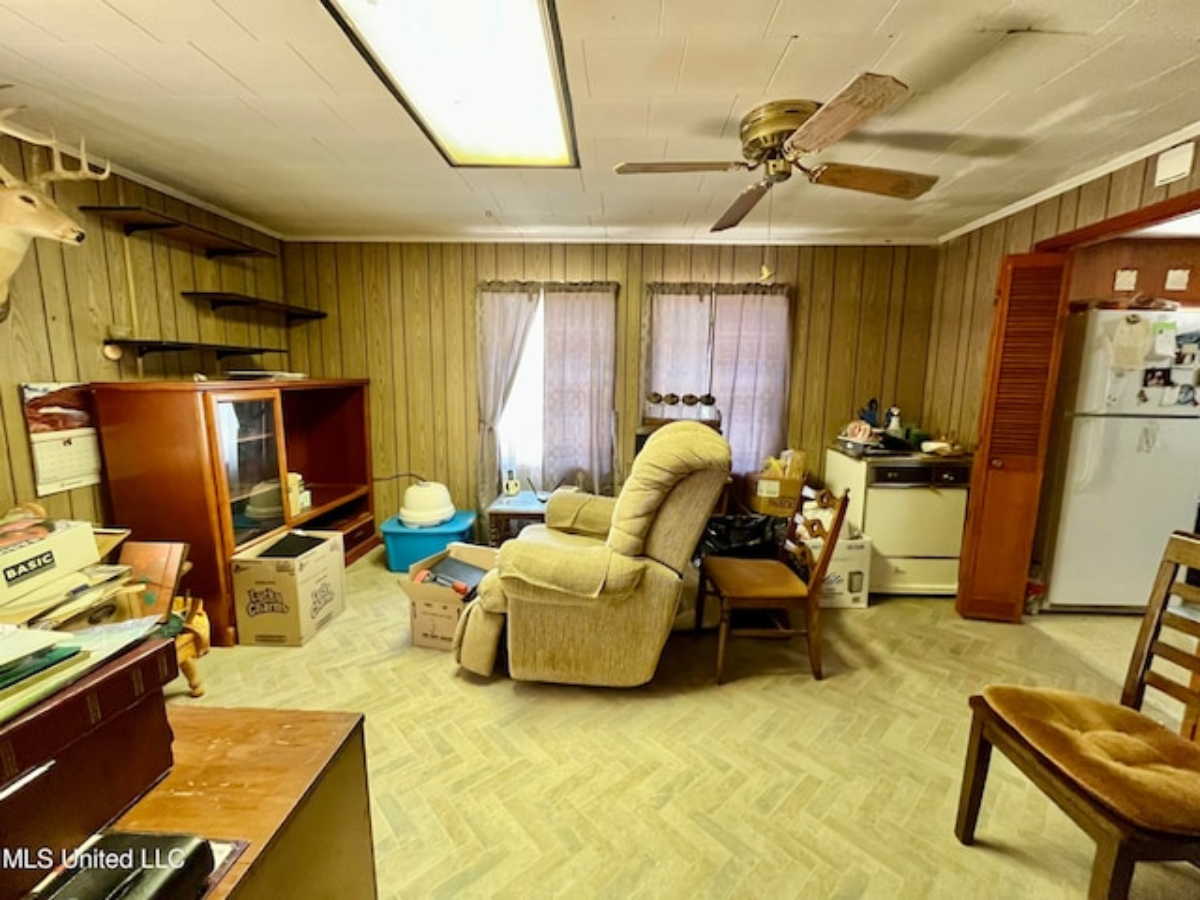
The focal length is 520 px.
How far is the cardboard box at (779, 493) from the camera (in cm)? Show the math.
Edges: (749, 496), (802, 496)
Real size ≈ 33.8 cm
Size in pixels = 802 − 749 = 53 px
Depth = focal length × real size ÷ size in pixels = 520 × 33.8 ÷ 53 = 331.6 cm
